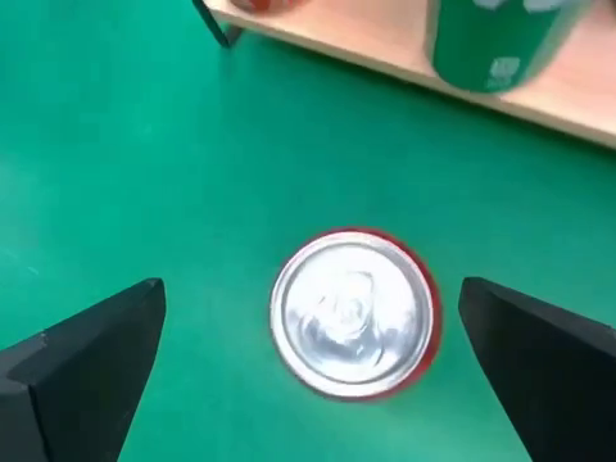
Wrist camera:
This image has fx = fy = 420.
1. Of the red canned beverage at pixel (354, 313) and the green can at pixel (502, 45), which sits deeper in the scene?
A. the red canned beverage B. the green can
B.
2. the surface at (99, 148) further from lens than the surface at (498, 199)
A. No B. Yes
B.
3. What's the range from the camera to the surface at (170, 216)?
A. 15.6 cm B. 8.2 cm C. 4.3 cm D. 29.6 cm
D.
4. What's the range from the camera to the surface at (496, 37)?
A. 17.9 cm B. 30.9 cm C. 10.4 cm
A.
